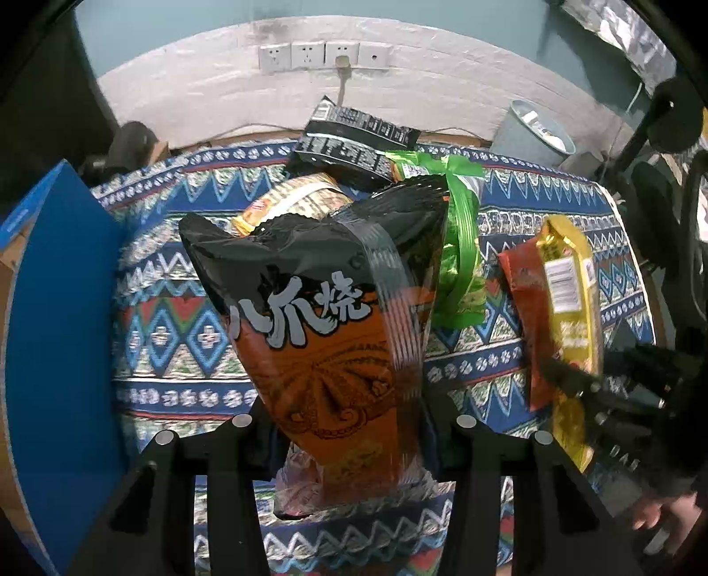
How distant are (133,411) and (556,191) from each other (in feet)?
1.611

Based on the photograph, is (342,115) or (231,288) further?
(342,115)

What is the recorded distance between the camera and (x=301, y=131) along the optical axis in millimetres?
731

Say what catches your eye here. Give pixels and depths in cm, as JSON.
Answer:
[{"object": "patterned blue tablecloth", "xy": [176, 319], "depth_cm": 16.1}]

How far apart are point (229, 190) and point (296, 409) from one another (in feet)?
0.666

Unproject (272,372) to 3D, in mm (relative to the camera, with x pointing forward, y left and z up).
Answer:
(67, 21, -19)

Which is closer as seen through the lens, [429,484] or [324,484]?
[324,484]

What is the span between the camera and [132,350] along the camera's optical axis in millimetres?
155

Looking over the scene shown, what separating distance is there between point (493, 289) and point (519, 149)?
2.135 feet

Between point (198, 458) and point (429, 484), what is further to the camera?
point (429, 484)

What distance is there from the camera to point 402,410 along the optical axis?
77mm

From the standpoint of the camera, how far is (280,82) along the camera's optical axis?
0.549 m

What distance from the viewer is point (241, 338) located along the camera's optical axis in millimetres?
65

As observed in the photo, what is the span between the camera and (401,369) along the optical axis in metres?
0.073

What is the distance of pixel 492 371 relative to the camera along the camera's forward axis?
196 millimetres

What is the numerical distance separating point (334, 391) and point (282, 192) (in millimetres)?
144

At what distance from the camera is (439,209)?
3.19 inches

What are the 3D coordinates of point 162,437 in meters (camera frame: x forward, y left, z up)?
(0.061, 0.059, -0.043)
